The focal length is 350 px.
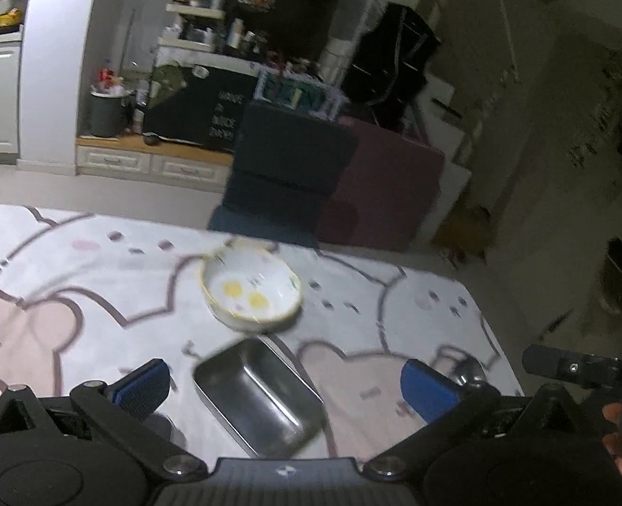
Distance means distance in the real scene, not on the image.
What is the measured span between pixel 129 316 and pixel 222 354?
146mm

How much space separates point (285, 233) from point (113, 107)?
136.9cm

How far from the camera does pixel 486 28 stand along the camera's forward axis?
1704 mm

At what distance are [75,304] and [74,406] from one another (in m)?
0.408

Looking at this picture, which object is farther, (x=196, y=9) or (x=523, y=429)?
(x=196, y=9)

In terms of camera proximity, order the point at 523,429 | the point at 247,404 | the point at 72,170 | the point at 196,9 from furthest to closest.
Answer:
the point at 72,170 > the point at 196,9 > the point at 247,404 > the point at 523,429

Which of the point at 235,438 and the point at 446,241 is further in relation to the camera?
the point at 446,241

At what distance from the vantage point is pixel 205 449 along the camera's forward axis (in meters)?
0.320

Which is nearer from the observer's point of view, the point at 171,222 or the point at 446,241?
the point at 171,222

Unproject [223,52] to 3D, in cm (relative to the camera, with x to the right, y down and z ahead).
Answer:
(-47.3, -115.4, 172.7)

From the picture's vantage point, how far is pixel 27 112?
4.828 ft

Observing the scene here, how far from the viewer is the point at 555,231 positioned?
230.4cm

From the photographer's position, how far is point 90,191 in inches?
68.70

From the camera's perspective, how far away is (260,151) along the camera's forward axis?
1148 mm

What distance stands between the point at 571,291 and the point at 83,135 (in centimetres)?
346.7

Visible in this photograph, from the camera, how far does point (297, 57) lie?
200.6 cm

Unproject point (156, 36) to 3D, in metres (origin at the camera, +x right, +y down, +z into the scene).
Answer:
(-0.960, -1.436, 1.808)

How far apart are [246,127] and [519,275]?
253.9 cm

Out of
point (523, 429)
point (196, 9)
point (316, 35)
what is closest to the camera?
point (523, 429)

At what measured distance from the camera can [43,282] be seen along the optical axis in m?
0.390

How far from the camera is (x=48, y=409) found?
0.222ft

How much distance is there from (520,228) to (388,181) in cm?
150.5

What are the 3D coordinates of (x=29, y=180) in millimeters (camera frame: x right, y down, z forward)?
(-1714, -492, 1621)
